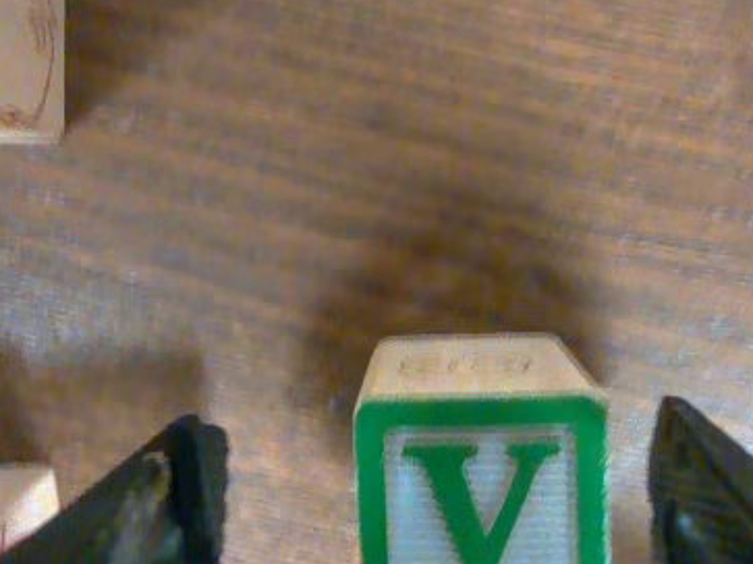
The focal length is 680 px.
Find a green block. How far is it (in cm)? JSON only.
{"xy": [480, 426], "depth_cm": 7.9}
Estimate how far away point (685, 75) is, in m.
0.11
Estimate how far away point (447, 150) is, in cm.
11.0
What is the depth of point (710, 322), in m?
0.11
